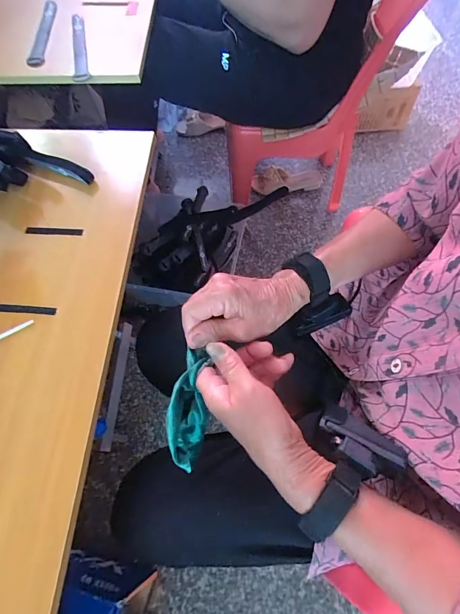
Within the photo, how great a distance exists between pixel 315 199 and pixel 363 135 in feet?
1.117

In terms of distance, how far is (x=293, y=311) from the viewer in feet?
1.203

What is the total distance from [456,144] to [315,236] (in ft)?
2.448

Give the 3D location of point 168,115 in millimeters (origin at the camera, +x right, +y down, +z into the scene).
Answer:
(-219, -682, 1207)

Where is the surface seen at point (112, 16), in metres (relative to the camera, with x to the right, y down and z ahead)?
(-0.218, -0.541, 0.629)

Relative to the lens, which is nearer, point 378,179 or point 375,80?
point 375,80

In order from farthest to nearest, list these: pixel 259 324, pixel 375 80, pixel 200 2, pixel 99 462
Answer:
pixel 99 462 → pixel 375 80 → pixel 200 2 → pixel 259 324

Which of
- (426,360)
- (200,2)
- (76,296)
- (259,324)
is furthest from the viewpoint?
(200,2)

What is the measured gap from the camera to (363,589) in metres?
0.325

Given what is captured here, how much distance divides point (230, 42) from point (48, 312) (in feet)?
2.068

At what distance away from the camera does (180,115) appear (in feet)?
3.939

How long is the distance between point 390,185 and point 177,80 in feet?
2.426

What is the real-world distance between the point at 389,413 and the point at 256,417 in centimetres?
12.8

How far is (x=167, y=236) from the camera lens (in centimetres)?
81.7

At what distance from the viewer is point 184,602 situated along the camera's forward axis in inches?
27.00

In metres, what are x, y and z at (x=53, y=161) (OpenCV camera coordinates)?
(-0.247, -0.205, 0.486)

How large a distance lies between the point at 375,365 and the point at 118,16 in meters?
0.755

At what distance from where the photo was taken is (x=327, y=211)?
105.0 cm

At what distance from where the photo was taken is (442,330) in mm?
263

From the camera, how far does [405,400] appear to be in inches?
11.93

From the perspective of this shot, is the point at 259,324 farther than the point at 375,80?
No

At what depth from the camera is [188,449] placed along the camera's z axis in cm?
36.4

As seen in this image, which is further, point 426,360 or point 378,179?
point 378,179
